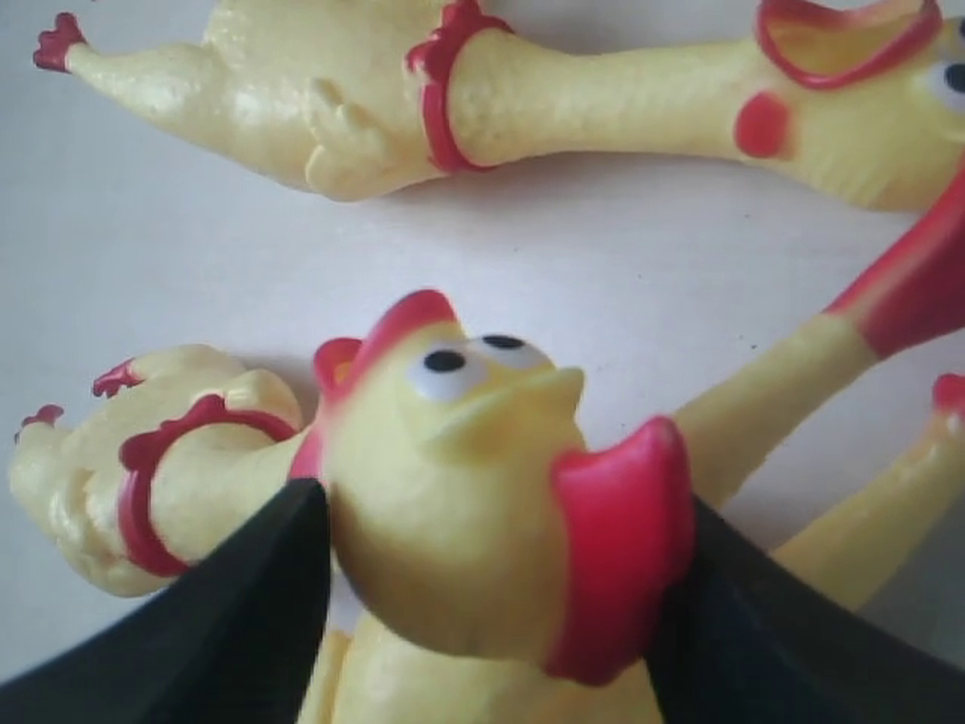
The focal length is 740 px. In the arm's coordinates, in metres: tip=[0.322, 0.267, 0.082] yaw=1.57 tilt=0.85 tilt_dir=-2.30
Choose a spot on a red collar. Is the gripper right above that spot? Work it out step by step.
Red collar: pixel (433, 56)
Going straight down, the gripper lands at: (476, 527)
Error right in the image ≈ -0.056 m
Error up in the image ≈ 0.123 m
Image right, in the arm's axes = (cos(yaw), sin(yaw)) = (cos(1.57), sin(1.57)) = (0.001, 1.000)
Image up, in the arm's axes = (-sin(yaw), cos(yaw)) = (-1.000, 0.001)
Move = error right * image right + error up * image up = -0.056 * (0.001, 1.000) + 0.123 * (-1.000, 0.001) = (-0.123, -0.056) m
New position = tip + move = (0.322, 0.267) + (-0.123, -0.056) = (0.199, 0.211) m
Length of the move = sqrt((-0.123)^2 + (-0.056)^2) = 0.135 m
Lined up (within 0.02 m)? 0.135 >= 0.02, so no
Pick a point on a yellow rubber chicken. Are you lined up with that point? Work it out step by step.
Yellow rubber chicken: pixel (350, 101)
Going straight down, the gripper lands at: (476, 527)
Error right in the image ≈ -0.083 m
Error up in the image ≈ 0.114 m
Image right, in the arm's axes = (cos(yaw), sin(yaw)) = (cos(1.57), sin(1.57)) = (0.001, 1.000)
Image up, in the arm's axes = (-sin(yaw), cos(yaw)) = (-1.000, 0.001)
Move = error right * image right + error up * image up = -0.083 * (0.001, 1.000) + 0.114 * (-1.000, 0.001) = (-0.114, -0.083) m
New position = tip + move = (0.322, 0.267) + (-0.114, -0.083) = (0.208, 0.184) m
Length of the move = sqrt((-0.114)^2 + (-0.083)^2) = 0.141 m
Lined up (within 0.02 m)? 0.141 >= 0.02, so no
